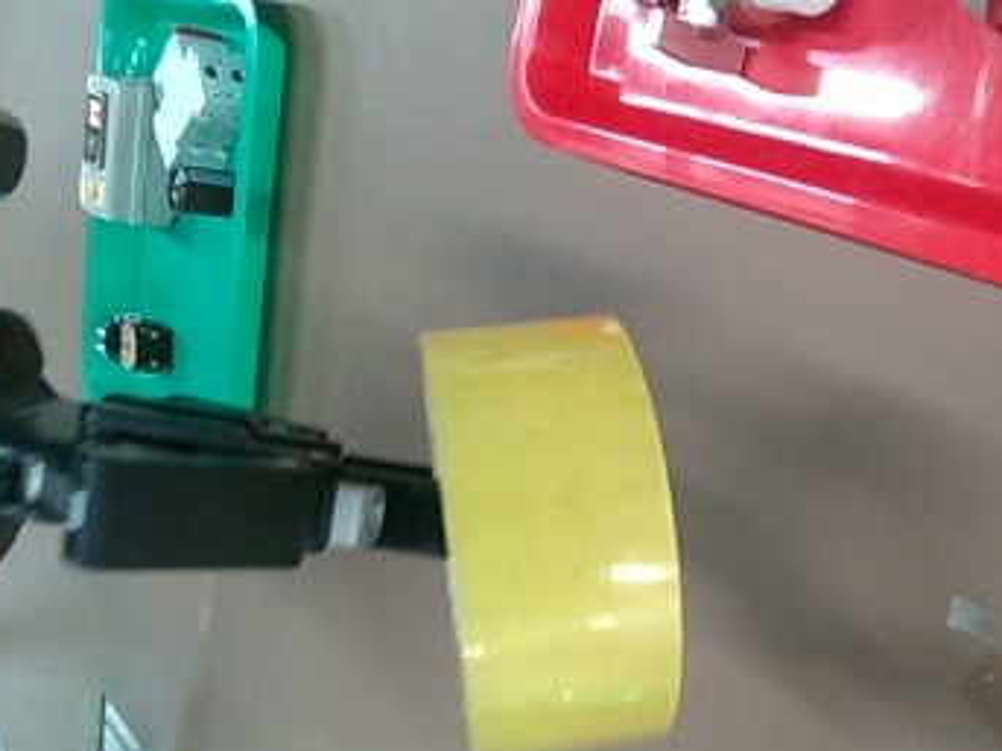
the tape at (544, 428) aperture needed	2 inches
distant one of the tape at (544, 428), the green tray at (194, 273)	the green tray
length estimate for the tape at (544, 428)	4 inches
